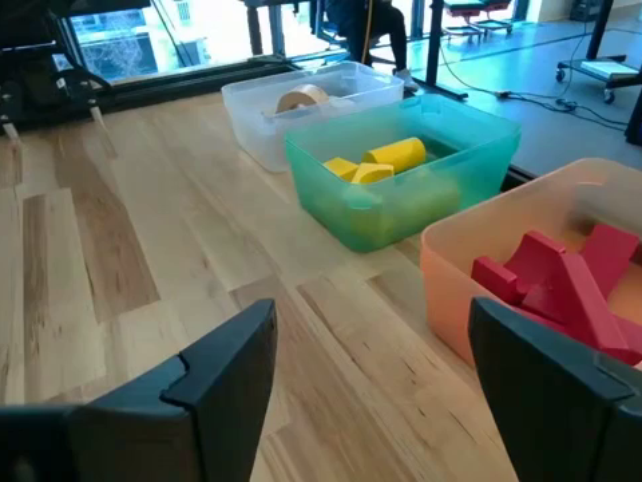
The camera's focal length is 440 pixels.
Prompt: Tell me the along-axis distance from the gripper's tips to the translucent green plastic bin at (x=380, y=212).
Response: 21.8 centimeters from the fingertips.

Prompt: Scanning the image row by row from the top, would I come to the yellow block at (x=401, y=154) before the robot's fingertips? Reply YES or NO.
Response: YES.

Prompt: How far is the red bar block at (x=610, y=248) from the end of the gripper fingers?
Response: approx 27.4 centimeters

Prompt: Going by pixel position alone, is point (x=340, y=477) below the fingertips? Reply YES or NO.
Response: YES.

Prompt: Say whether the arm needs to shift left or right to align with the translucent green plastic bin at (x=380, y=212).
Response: Pretty sure it's right.

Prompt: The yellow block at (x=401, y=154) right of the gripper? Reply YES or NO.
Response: YES.

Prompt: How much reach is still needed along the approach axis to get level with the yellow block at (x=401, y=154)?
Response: 34.0 centimeters from the fingertips.

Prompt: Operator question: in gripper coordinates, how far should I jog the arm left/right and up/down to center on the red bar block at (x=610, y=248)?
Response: In the gripper frame, pointing the fingers straight at the red bar block at (x=610, y=248) calls for a shift of 18.5 centimeters right and 5.7 centimeters down.

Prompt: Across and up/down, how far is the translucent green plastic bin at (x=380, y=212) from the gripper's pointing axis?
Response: Move the gripper 2.1 centimeters right and 3.7 centimeters down.

